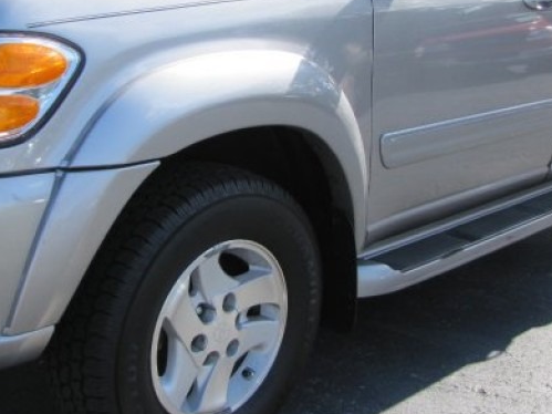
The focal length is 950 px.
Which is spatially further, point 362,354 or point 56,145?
point 362,354

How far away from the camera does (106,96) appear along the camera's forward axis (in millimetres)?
2129

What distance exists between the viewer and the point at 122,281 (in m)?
2.23

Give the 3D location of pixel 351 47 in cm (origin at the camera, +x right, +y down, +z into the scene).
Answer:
(22, -46, 277)

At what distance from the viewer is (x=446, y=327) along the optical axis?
12.8ft

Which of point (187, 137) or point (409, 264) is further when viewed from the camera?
point (409, 264)

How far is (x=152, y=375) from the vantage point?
7.80 ft

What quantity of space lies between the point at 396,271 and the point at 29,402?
1231mm

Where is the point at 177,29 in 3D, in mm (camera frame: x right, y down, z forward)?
(-240, -434, 2299)

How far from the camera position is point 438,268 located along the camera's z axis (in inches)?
125

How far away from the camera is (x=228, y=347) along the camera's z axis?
2631 millimetres

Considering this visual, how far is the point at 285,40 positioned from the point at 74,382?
3.47 ft

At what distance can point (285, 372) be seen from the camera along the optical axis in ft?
9.27

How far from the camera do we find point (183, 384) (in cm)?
253

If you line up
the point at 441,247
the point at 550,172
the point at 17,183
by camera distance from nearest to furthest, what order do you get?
1. the point at 17,183
2. the point at 441,247
3. the point at 550,172

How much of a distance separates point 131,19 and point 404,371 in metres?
1.80

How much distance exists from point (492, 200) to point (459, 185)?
1.15ft

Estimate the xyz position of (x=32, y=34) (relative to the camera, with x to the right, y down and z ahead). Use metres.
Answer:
(-0.54, -0.38, 2.05)

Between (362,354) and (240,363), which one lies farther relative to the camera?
(362,354)

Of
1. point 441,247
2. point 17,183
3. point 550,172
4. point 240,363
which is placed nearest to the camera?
point 17,183

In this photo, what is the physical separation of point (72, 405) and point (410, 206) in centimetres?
140

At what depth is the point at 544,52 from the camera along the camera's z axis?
3595mm

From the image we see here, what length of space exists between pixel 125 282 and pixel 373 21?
114 centimetres
